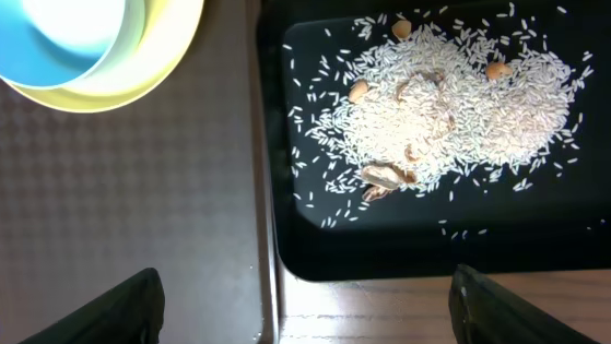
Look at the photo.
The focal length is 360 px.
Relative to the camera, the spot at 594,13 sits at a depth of 9.2 inches.
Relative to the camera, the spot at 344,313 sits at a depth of 11.2 inches.
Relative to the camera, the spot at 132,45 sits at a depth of 9.7 inches.
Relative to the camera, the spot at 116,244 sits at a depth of 11.3 inches.
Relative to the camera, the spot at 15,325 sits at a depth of 12.1 inches.
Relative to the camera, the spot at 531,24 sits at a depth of 9.3 inches.
